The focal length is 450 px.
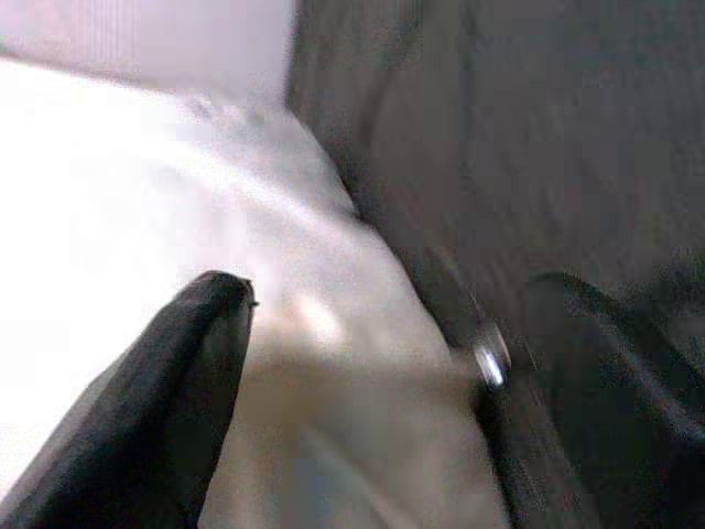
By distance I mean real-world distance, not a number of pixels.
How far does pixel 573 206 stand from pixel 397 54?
203mm

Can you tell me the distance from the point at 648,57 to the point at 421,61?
6.11 inches

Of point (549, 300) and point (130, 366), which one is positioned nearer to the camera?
point (130, 366)

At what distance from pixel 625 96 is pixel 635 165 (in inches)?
0.82

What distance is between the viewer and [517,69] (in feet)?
0.558

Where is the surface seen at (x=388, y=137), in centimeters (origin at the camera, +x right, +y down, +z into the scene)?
(2.3, -8.0, 29.4)

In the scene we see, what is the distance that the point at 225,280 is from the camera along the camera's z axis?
9.0cm

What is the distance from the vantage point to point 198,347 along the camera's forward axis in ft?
0.226

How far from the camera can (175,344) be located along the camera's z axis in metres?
0.066

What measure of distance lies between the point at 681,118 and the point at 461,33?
13.3 centimetres

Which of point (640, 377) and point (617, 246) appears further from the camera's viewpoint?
point (617, 246)

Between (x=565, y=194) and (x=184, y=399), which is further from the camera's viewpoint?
(x=565, y=194)

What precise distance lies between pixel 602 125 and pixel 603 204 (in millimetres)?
24

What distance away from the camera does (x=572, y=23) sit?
145 mm

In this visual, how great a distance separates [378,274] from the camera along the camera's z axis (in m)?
0.214

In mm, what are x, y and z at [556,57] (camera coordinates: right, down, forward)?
(68, -68, 150)

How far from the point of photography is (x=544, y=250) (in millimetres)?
147

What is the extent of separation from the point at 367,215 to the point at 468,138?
0.128 m

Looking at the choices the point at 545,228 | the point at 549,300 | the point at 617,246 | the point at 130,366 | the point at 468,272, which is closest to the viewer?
the point at 130,366

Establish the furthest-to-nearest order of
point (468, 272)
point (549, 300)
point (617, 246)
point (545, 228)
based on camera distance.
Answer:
point (468, 272) → point (545, 228) → point (617, 246) → point (549, 300)

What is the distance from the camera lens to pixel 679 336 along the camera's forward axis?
10.1 centimetres

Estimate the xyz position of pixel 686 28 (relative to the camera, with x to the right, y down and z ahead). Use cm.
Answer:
(8.1, -5.6, 11.0)

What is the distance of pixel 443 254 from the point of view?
207 mm
